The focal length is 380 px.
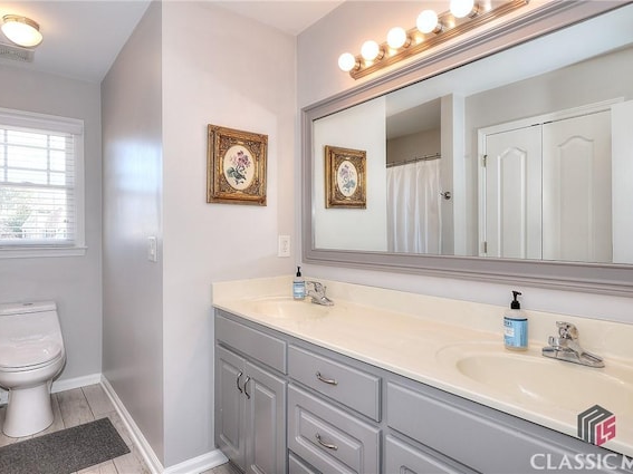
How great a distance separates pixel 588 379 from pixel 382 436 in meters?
0.58

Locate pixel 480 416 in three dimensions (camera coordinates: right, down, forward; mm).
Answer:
(382, 419, 895)

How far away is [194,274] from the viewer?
1.96 m

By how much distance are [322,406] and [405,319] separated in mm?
532

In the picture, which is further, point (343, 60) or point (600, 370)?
point (343, 60)

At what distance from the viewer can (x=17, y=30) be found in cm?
206

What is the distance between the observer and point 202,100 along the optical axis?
6.46 ft

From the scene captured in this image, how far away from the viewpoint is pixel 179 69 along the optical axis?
6.19 ft

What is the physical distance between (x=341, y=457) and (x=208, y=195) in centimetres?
136

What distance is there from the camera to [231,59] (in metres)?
2.07

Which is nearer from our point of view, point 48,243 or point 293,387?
point 293,387

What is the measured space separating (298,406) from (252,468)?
1.76ft

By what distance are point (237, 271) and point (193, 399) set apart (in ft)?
2.30

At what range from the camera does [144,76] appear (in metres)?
2.07

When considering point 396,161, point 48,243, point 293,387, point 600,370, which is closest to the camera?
point 600,370

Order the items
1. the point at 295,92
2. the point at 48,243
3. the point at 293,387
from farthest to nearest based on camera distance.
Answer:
the point at 48,243, the point at 295,92, the point at 293,387

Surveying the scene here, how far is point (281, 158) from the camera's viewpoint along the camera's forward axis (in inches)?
90.2

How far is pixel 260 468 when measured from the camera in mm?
1654

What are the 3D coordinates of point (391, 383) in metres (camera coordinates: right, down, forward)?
(0.21, 0.42, 1.09)

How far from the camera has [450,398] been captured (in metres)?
0.95

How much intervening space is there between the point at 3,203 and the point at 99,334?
1.20 metres

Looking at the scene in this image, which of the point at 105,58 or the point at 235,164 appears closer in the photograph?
the point at 235,164

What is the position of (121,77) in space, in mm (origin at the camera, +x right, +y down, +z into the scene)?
(-1288, -1051, 2492)
